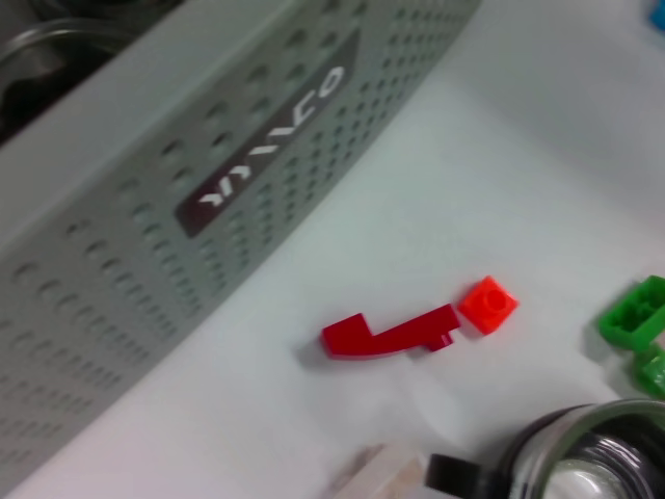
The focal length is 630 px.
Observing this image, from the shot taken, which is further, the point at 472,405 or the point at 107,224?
the point at 472,405

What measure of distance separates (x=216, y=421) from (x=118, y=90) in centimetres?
16.2

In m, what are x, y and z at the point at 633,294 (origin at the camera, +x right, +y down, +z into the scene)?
(0.115, 0.015, 0.239)

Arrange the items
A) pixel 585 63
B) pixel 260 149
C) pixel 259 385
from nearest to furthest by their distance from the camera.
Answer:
pixel 260 149, pixel 259 385, pixel 585 63

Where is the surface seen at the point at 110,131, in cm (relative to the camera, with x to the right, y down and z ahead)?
(-2.7, -1.5, 7.8)

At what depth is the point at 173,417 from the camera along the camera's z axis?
220 millimetres

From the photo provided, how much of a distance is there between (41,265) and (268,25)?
52 millimetres

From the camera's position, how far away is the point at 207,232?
0.490 feet

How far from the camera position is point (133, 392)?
0.221 metres

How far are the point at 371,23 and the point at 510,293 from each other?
13.6 cm

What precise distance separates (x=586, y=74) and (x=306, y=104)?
18.5 cm

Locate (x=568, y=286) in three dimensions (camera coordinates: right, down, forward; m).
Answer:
(0.095, 0.013, 0.248)

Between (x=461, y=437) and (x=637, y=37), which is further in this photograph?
(x=637, y=37)

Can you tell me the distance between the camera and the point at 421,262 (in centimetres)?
24.5

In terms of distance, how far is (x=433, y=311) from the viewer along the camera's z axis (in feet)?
0.738

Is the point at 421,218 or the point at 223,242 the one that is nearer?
the point at 223,242

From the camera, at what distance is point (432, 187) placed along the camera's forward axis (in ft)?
0.837

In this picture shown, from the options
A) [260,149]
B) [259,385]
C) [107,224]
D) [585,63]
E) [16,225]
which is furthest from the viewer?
[585,63]

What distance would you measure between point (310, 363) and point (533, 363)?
0.274ft

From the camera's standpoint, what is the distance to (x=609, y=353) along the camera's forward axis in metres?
0.241

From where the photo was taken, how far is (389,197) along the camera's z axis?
252 millimetres

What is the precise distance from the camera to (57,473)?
21.2 centimetres

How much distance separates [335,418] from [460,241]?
84mm
